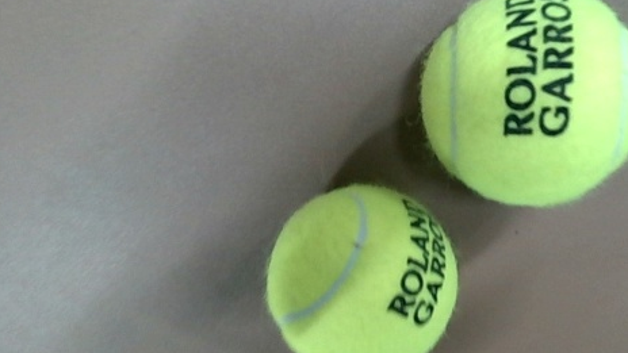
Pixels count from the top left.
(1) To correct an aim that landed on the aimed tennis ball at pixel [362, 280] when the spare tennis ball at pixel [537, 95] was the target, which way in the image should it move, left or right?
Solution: Right
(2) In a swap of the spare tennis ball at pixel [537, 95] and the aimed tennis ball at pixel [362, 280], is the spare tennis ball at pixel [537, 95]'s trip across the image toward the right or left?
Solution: Left
